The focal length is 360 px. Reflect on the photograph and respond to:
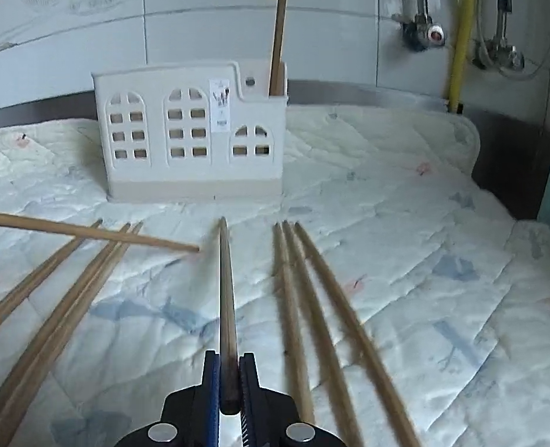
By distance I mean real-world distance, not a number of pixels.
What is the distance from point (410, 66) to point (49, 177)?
21.62 inches

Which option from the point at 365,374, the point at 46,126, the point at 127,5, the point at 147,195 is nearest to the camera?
the point at 365,374

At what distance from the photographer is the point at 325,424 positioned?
149mm

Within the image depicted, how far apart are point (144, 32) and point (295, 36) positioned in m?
0.216

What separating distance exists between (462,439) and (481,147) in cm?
48.4

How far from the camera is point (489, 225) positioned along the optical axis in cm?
35.8

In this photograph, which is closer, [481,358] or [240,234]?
[481,358]

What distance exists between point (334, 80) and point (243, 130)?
8.76 inches

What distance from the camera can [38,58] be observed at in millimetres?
459

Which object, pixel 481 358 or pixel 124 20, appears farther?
pixel 124 20

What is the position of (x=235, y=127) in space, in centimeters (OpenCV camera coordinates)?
(-3.7, -9.4, 34.5)

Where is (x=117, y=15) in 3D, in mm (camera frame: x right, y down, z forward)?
(-218, -322, 442)

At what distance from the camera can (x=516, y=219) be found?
0.390 meters

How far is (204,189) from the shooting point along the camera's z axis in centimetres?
36.8

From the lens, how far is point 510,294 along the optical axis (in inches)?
9.69

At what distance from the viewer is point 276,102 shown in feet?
1.120

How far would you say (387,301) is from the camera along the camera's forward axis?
0.777 ft

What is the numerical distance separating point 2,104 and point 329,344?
2.148ft

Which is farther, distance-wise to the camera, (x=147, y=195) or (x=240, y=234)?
(x=147, y=195)

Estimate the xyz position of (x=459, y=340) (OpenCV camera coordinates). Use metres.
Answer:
(0.120, 0.069, 0.201)

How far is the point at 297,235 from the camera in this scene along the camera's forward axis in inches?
12.22

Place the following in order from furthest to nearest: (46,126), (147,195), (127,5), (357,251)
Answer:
(46,126)
(127,5)
(147,195)
(357,251)

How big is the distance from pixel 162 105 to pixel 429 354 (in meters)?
0.306
